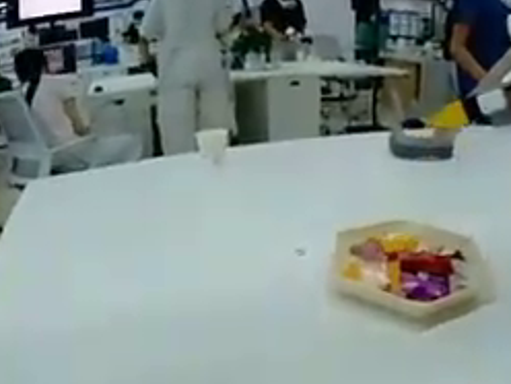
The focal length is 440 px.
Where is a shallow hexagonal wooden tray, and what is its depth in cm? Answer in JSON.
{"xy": [479, 292], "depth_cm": 52.5}
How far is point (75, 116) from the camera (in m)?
2.056
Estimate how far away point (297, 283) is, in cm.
54.9
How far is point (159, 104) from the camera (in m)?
2.287
